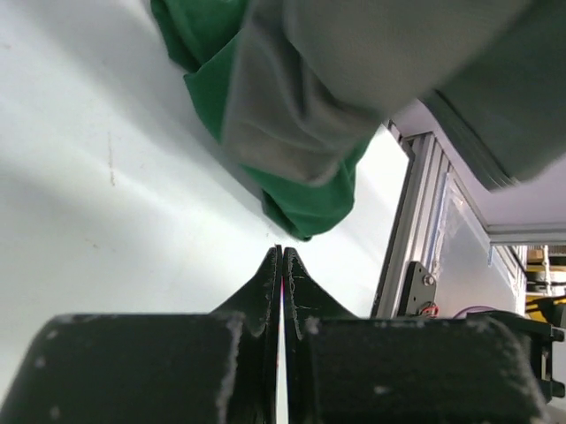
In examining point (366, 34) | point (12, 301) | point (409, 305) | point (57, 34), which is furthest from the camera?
point (409, 305)

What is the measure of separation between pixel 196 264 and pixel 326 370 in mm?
223

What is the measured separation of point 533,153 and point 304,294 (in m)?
0.134

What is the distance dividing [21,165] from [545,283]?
4455 millimetres

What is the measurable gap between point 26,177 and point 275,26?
0.500 ft

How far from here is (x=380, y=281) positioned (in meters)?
0.410

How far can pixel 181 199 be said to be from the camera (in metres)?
0.240

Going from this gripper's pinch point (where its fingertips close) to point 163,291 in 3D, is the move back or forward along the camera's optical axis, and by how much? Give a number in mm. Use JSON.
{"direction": "forward", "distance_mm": 76}

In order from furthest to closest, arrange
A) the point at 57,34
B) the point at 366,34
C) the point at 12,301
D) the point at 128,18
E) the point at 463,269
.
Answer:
the point at 463,269
the point at 128,18
the point at 57,34
the point at 12,301
the point at 366,34

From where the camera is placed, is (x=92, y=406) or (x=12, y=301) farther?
(x=12, y=301)

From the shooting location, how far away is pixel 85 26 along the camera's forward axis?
8.09 inches

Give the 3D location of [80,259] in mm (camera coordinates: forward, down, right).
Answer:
(194, 25, -116)

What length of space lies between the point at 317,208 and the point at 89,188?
0.501 feet

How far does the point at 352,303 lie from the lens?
366 mm

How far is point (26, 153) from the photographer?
0.181m

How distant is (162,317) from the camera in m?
0.035

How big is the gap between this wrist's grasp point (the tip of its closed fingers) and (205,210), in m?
0.120

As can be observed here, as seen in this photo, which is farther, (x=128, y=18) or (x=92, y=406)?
(x=128, y=18)

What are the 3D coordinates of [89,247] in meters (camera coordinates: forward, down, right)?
(0.198, 0.019, -0.113)

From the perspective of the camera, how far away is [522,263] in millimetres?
858

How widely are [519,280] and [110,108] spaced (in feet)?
3.055

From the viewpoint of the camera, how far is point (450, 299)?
0.529 metres

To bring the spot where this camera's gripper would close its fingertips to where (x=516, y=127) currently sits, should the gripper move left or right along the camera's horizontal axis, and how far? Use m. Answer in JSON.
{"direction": "right", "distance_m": 0.103}

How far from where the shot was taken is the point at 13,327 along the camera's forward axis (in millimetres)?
172

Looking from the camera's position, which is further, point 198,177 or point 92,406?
point 198,177

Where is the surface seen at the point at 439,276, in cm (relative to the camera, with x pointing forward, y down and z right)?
(50.8, 9.0, 22.6)

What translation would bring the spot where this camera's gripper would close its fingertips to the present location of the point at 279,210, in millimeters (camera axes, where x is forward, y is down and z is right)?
(144, -21, -4)
